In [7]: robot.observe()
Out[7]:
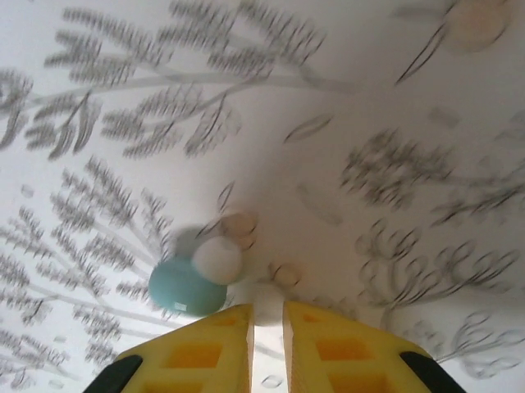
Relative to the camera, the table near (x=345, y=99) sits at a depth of 6.9 cm.
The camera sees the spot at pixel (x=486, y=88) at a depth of 6.3 cm.
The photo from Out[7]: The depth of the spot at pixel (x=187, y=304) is 8.8 cm.
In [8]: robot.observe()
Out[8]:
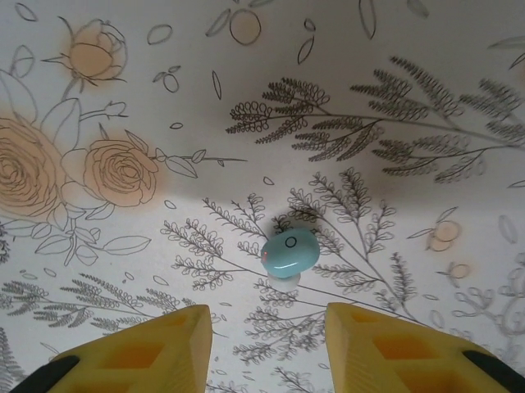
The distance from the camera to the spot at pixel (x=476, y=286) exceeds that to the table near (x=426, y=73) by 3.2 cm.
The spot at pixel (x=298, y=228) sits 11.6 cm from the camera.
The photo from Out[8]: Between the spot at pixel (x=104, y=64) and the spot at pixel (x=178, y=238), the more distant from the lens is the spot at pixel (x=178, y=238).
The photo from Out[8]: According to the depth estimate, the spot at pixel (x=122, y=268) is 13.3 cm from the camera.
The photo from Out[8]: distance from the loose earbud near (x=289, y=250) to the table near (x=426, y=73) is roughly 7.1 cm
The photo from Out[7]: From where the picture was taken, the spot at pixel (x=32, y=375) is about 13.3 cm away.
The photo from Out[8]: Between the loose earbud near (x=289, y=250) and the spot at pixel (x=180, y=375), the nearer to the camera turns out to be the spot at pixel (x=180, y=375).
